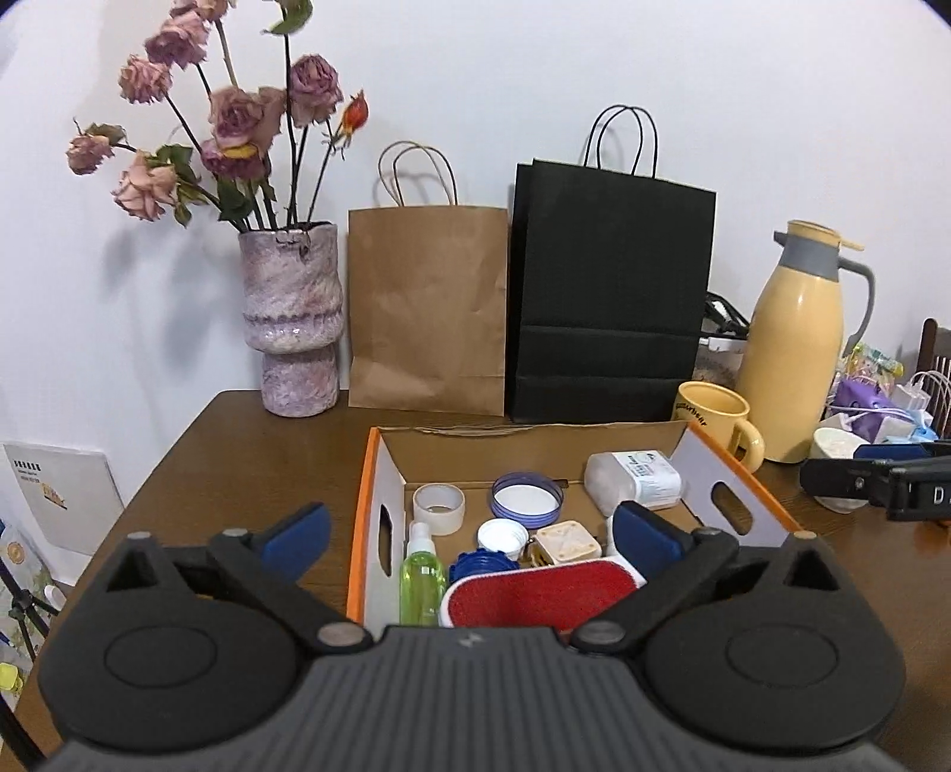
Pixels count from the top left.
Prompt: Could you estimate how far the black paper bag near (x=612, y=296) is from the camera, in centimetres? Reply in plain English.
Response: In camera coordinates, the black paper bag near (x=612, y=296) has a depth of 51.3 cm.

Prompt: Estimate the true distance between the blue-rimmed lid near (x=526, y=499) and the labelled white plastic case near (x=633, y=481). I need it in centimetres. Reply in plain English.
Response: The labelled white plastic case lies at a distance from the blue-rimmed lid of about 9.9 cm.

Prompt: Distance of the labelled white plastic case from the lens, in centimetres? Reply in plain English.
Response: The camera's distance to the labelled white plastic case comes out to 37.6 cm.

Prompt: Tell which is farther away: the beige plug adapter or the brown paper bag near (x=428, y=309). Reply in plain English.
Response: Of the two, the beige plug adapter and the brown paper bag near (x=428, y=309), the farther is the brown paper bag.

Prompt: nearer the camera? the green spray bottle or the blue-rimmed lid
Reply in plain English.
Response: Weighing the green spray bottle against the blue-rimmed lid for camera distance, the nearer is the green spray bottle.

Prompt: Tell me how far into the scene the tape roll sits, measured from the camera. I need it in centimetres. Reply in plain English.
Response: The depth of the tape roll is 37.2 cm.

